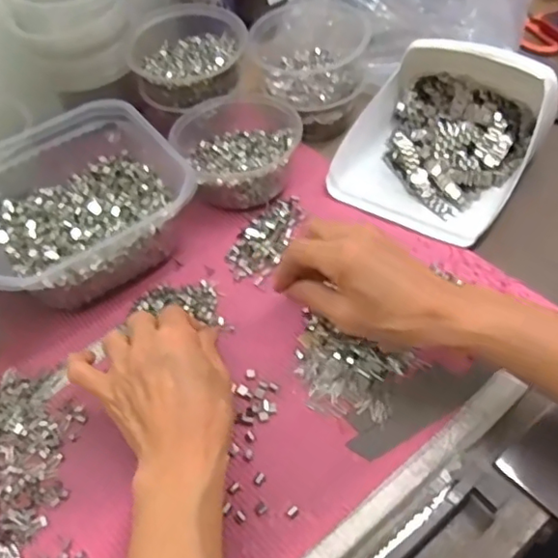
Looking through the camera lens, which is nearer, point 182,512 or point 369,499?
point 182,512

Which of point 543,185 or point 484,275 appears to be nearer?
point 484,275

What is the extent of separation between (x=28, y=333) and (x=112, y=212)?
12.5 centimetres

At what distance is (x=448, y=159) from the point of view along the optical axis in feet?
1.72

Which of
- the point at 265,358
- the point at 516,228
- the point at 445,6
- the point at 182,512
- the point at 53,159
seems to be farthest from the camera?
the point at 445,6

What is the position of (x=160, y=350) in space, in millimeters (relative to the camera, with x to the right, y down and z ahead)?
(-73, 45, 369)

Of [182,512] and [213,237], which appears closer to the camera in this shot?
[182,512]

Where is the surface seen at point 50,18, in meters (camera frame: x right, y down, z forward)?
(-0.207, -0.236, 0.537)

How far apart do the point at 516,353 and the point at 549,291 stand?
0.14m

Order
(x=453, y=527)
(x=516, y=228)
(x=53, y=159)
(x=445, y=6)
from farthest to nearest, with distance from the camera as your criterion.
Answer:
(x=445, y=6) → (x=53, y=159) → (x=516, y=228) → (x=453, y=527)

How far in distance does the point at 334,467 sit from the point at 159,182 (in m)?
0.27

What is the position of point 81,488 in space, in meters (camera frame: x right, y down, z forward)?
(-0.130, 0.138, 0.392)

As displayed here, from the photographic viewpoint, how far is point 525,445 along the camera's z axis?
38.7 centimetres

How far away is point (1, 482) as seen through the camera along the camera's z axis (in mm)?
394

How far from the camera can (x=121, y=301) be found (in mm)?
483

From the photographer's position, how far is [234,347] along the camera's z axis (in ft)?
1.47

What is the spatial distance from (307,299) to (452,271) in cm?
12.6

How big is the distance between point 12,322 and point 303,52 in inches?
15.13

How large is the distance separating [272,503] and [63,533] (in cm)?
13.3

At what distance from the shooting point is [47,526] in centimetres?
37.6

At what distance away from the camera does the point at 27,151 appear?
51.6 cm

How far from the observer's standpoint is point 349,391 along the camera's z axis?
0.41 metres

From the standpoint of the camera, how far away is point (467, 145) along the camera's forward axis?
0.53 m
